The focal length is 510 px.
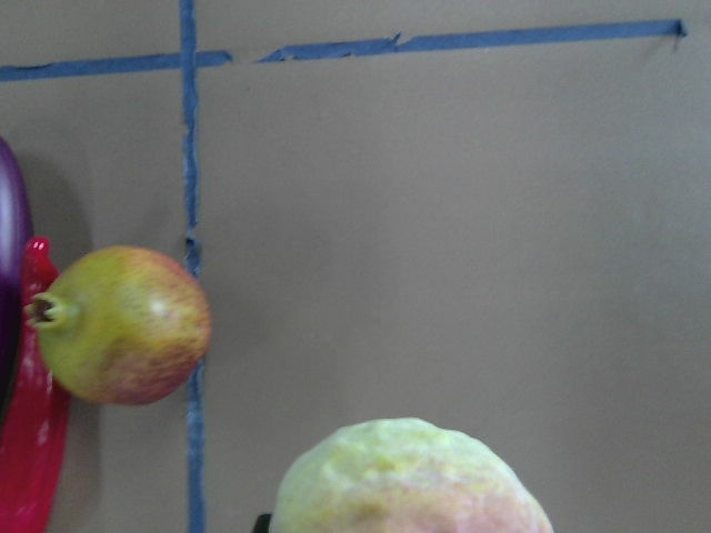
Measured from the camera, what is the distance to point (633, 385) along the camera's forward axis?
0.986 ft

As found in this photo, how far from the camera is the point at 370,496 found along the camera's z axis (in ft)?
0.475

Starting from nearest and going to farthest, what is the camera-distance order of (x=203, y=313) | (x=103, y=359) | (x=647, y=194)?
1. (x=103, y=359)
2. (x=203, y=313)
3. (x=647, y=194)

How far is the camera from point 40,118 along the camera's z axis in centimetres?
31.7

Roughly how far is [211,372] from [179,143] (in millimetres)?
140

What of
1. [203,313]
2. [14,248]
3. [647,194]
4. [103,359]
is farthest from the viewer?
[647,194]

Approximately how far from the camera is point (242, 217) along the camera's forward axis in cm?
31.0

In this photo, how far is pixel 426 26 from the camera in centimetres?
32.1

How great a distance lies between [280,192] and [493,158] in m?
0.132

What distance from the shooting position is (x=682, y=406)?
299 millimetres

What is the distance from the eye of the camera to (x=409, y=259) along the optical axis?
308mm

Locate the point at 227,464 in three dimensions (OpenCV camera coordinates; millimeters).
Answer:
(-75, 115, 296)

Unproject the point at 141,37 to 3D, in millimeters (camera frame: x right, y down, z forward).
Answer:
(-135, -143, 322)

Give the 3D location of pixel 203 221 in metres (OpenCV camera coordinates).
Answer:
(-0.092, -0.026, 0.310)

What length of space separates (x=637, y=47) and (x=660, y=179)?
0.085 metres

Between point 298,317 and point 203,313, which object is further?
point 298,317

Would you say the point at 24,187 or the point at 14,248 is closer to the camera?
the point at 14,248

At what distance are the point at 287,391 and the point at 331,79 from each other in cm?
19.2

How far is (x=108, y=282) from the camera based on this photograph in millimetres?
232

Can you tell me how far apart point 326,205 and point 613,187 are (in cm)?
17.5

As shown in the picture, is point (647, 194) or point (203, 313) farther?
point (647, 194)

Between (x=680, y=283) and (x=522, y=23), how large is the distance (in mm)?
186

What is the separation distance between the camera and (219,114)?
316 millimetres
